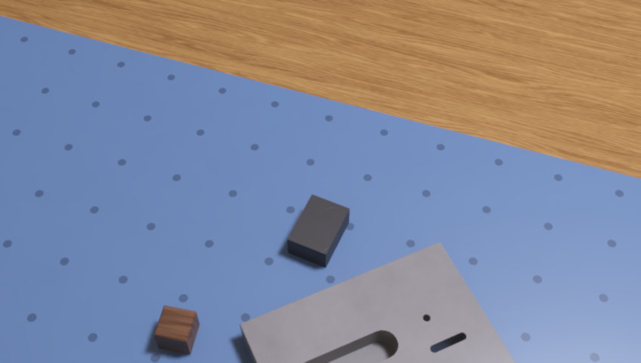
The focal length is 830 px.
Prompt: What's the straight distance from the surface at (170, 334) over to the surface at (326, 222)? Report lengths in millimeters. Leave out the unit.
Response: 152

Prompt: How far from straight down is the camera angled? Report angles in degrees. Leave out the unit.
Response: 35

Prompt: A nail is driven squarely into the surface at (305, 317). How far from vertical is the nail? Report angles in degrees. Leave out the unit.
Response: 0

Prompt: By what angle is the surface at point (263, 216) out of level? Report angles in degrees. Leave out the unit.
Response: 0

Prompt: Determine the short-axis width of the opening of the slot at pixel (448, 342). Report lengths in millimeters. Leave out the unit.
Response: 6

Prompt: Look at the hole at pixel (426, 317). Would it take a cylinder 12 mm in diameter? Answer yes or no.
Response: no

